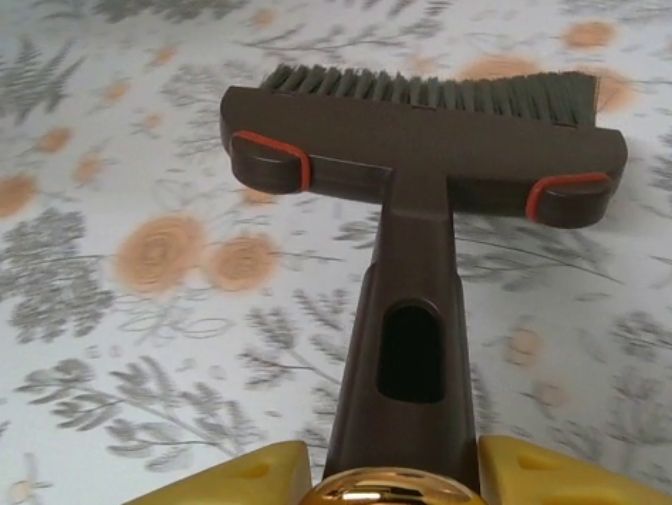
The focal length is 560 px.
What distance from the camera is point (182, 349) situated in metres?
0.22

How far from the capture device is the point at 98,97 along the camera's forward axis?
32.9 cm

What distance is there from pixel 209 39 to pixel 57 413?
222 millimetres

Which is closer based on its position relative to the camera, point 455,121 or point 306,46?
point 455,121

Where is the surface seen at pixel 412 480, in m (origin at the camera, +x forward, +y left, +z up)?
(0.074, -0.010, -0.031)

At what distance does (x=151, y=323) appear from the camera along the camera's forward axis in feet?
0.77

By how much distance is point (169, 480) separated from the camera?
197 millimetres

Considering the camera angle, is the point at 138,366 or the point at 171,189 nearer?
the point at 138,366

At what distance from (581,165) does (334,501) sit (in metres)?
0.14

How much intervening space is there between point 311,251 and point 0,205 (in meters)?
0.18

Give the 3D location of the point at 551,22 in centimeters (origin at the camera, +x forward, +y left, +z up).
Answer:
(27.3, -10.9, 11.7)

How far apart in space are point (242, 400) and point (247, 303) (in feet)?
0.13

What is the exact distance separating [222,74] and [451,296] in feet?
0.79

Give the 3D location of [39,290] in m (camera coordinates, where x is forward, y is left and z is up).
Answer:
(0.260, 0.134, -0.017)

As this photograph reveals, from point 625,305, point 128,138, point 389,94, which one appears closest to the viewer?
point 625,305

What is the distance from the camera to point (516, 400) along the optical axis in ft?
0.59

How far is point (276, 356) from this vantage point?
212mm

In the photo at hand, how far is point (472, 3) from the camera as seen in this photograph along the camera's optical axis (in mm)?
295

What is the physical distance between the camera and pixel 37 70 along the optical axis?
0.36 m

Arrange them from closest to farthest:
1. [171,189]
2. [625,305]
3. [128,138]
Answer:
1. [625,305]
2. [171,189]
3. [128,138]

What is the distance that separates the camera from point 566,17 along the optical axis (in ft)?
0.89

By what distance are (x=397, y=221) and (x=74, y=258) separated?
0.18 meters

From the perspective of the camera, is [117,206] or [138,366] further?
[117,206]
